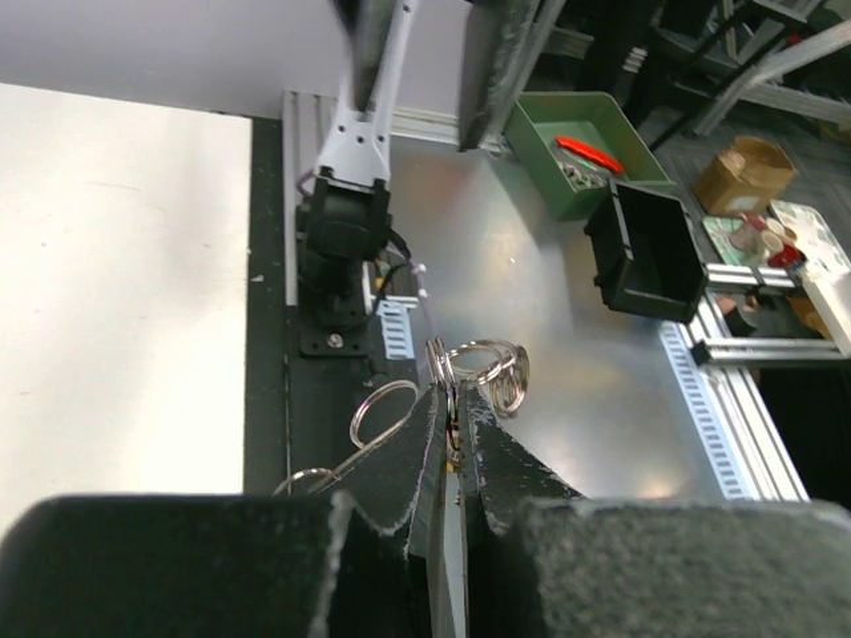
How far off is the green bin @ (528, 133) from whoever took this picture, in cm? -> I'd say 80.9 cm.
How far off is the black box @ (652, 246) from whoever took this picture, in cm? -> I'd say 79.5 cm.
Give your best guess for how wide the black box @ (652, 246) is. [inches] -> It measures about 5.5 in.
